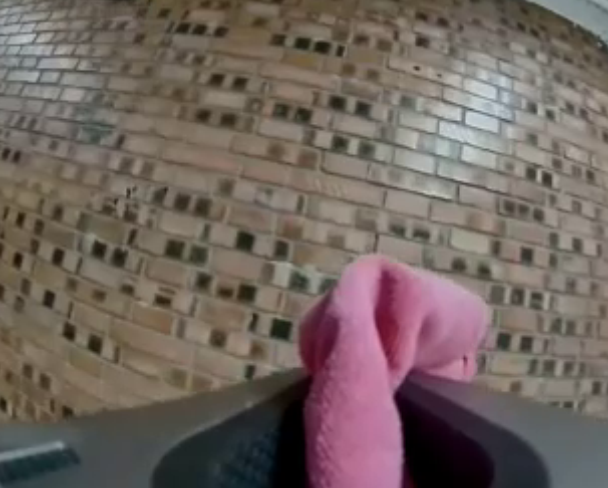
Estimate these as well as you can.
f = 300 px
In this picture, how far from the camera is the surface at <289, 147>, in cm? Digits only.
76.4
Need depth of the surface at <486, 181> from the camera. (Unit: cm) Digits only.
72.2
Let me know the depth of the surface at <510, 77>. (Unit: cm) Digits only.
75.3
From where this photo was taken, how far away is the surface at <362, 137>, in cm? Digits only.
75.6
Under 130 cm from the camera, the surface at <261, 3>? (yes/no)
Yes
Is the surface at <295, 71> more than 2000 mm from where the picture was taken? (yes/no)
No
